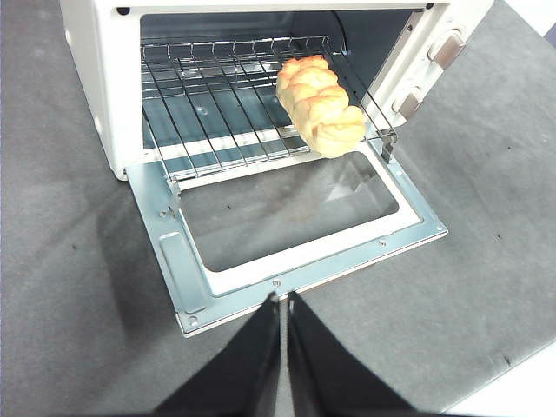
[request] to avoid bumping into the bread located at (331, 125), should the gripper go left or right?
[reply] left
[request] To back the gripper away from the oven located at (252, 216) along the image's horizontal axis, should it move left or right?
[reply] right
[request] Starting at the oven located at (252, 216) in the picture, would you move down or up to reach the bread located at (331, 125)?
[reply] up
